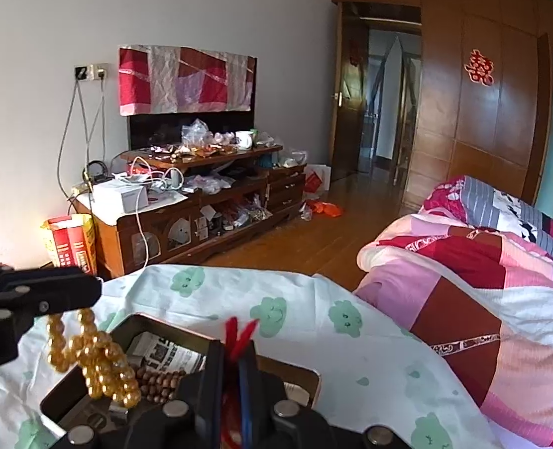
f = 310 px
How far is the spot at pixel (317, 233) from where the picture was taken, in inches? Maybe 81.7 in.
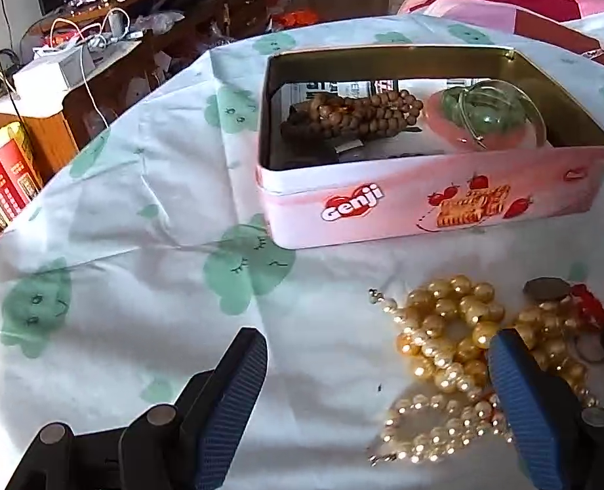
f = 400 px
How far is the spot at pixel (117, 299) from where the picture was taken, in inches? Maybe 7.1 in.
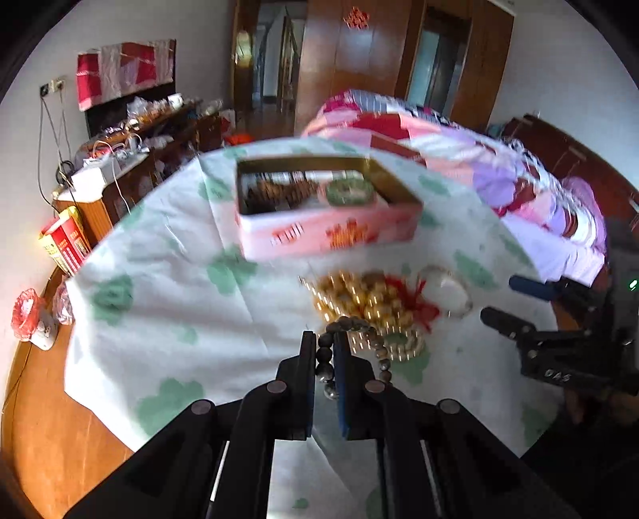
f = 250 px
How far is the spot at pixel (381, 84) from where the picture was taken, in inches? Maybe 88.4 in.
